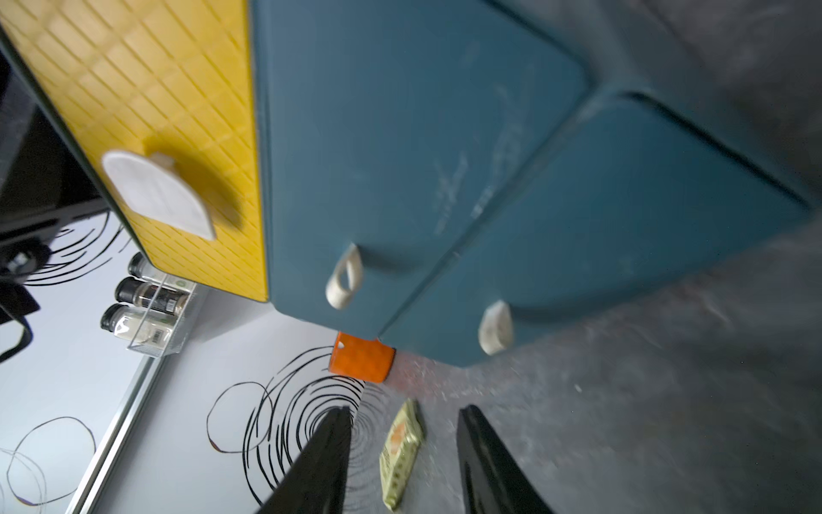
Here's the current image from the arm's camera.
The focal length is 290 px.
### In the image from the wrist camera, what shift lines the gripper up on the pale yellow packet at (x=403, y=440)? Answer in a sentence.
In its own frame, the gripper should go toward the pale yellow packet at (x=403, y=440) by 0.0 inches left and 6.6 inches down.

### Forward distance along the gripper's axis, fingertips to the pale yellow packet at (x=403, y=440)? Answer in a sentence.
The remaining forward travel before the fingers are even with the pale yellow packet at (x=403, y=440) is 4.0 inches.

